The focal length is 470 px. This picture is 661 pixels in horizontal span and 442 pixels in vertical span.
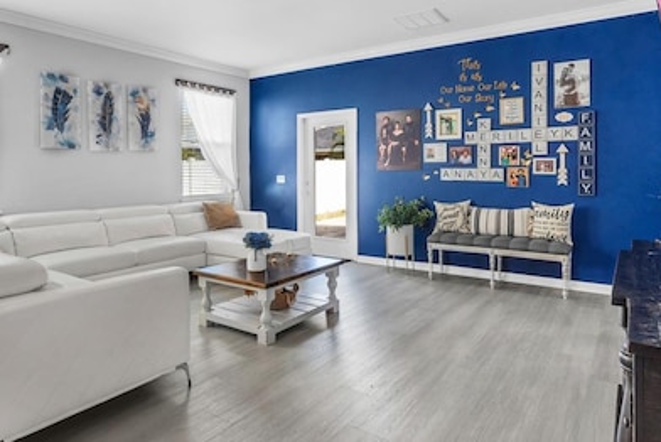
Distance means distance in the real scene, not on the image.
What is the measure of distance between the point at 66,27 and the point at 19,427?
13.7 feet

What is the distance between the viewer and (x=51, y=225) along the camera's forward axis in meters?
4.48

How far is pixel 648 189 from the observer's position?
4.31 meters

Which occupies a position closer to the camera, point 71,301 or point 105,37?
point 71,301

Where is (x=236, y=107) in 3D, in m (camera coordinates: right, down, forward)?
(-1.41, -1.74, 6.85)

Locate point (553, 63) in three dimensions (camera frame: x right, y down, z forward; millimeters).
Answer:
(2272, -1616, 4614)

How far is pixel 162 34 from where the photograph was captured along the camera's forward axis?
500 centimetres

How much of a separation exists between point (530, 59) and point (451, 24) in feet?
2.96

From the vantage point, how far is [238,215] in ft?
20.0

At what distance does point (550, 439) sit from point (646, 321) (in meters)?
1.18

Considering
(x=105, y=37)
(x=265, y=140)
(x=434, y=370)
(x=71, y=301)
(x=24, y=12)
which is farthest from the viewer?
(x=265, y=140)

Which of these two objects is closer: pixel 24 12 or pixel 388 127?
pixel 24 12

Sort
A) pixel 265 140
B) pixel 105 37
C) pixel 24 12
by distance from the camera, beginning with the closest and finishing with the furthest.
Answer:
pixel 24 12, pixel 105 37, pixel 265 140

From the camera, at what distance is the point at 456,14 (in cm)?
444

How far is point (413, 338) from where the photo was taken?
138 inches

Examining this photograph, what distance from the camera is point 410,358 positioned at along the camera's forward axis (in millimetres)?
3148

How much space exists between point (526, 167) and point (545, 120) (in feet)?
1.70

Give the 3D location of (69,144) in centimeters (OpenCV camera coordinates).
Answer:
(-276, -83, 484)

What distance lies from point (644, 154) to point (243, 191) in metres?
5.09

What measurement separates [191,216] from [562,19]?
4625 millimetres

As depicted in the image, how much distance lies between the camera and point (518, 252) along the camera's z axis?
15.0 ft

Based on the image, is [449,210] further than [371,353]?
Yes

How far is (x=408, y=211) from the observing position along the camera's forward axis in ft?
17.8
